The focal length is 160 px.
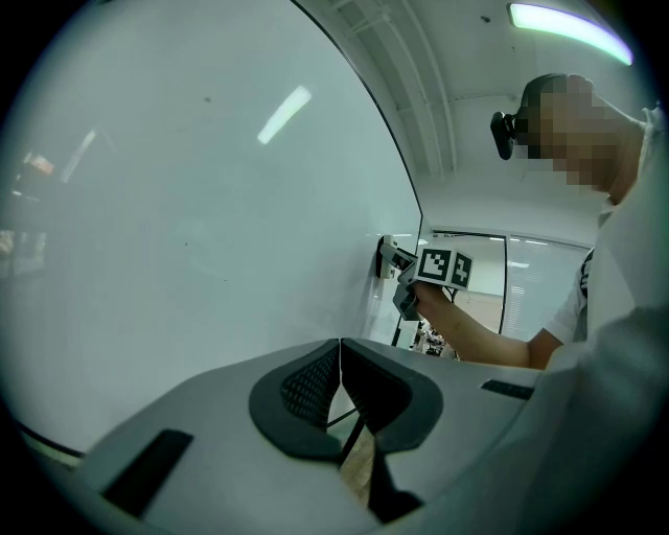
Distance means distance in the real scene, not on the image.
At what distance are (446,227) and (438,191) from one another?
60.3 centimetres

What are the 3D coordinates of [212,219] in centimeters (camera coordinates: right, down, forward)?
(-12.0, -4.3, 12.9)

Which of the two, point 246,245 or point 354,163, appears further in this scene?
point 354,163

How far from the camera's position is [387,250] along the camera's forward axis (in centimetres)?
34.9

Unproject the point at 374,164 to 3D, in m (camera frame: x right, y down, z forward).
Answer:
(0.097, -0.247, 0.348)

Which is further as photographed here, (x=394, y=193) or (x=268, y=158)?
(x=394, y=193)

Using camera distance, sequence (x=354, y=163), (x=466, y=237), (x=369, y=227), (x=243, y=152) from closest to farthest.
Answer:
(x=243, y=152) → (x=354, y=163) → (x=369, y=227) → (x=466, y=237)

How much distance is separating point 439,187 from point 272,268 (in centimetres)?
257.9

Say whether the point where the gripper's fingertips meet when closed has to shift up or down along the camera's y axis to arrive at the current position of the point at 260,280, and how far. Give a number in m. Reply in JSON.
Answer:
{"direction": "up", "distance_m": 0.034}

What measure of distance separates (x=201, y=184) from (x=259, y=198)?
6.4 cm

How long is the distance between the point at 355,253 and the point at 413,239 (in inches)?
17.78

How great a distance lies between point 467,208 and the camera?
1621mm

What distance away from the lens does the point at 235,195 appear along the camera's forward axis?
0.142 meters

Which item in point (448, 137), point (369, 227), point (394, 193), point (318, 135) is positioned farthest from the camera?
point (448, 137)

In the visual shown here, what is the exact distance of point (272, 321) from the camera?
0.190 meters

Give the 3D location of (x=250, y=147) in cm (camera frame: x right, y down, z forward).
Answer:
(-9.6, -13.2, 14.2)

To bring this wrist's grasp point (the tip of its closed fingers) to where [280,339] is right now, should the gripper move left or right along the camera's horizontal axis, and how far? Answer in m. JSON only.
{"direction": "left", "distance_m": 0.084}

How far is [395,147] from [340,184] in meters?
0.357

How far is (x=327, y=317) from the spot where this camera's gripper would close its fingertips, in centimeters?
16.8

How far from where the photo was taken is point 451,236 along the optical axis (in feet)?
9.859

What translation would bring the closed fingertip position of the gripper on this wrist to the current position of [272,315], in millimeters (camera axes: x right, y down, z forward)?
(-89, 12, 80)

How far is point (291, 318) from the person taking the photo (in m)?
0.212

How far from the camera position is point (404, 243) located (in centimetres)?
55.6

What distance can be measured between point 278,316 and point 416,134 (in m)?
2.609

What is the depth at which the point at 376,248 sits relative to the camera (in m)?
0.389

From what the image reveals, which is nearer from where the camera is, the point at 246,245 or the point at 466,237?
the point at 246,245

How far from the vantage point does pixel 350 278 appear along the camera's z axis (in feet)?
1.030
